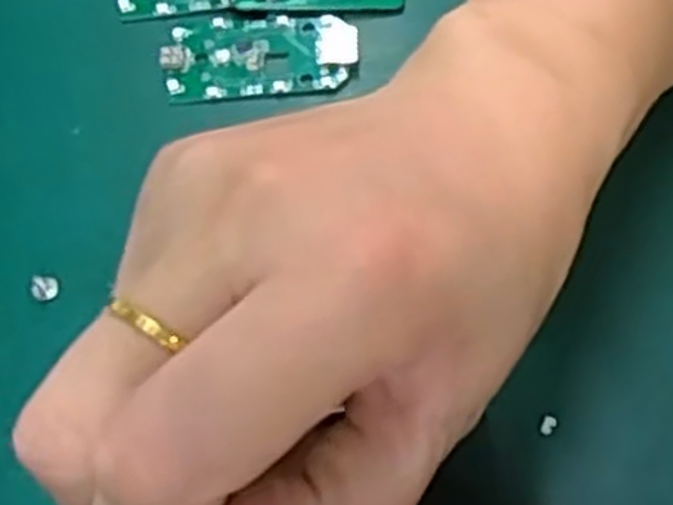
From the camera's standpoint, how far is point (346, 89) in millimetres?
333

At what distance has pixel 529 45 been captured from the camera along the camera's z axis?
20.5cm

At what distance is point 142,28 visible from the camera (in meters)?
0.35

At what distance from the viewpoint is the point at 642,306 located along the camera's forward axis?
29.3 centimetres

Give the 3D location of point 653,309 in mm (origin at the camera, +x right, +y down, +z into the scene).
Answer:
(96, 17, 292)

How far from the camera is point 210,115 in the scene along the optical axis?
33.5 cm

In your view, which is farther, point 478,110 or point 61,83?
point 61,83

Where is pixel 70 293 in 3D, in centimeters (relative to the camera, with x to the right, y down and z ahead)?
(-7.7, 1.1, 31.4)

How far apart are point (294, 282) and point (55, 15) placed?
247 millimetres

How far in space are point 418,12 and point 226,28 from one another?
0.216 feet

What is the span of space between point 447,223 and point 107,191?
0.19 metres

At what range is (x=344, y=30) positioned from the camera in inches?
13.26

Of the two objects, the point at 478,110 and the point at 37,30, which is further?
the point at 37,30

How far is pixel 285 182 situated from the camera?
15.3 centimetres

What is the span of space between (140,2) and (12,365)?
130 mm

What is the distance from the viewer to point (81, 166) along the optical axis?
1.086 feet

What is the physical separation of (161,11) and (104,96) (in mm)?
38

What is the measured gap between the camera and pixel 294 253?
146mm

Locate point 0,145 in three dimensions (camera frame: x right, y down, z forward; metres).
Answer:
(-0.106, -0.035, 0.340)

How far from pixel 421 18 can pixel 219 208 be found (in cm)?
20.9
